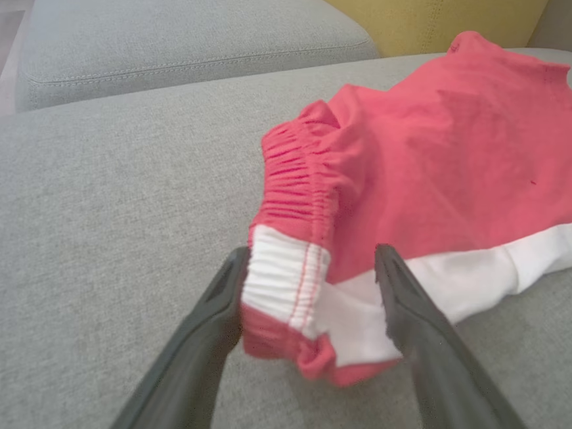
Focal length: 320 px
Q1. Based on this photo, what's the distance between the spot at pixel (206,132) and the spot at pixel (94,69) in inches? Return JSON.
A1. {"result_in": 11.0}

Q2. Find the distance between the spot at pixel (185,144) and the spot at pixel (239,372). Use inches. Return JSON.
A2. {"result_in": 6.2}

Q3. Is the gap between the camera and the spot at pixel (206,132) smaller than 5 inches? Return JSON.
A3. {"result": false}

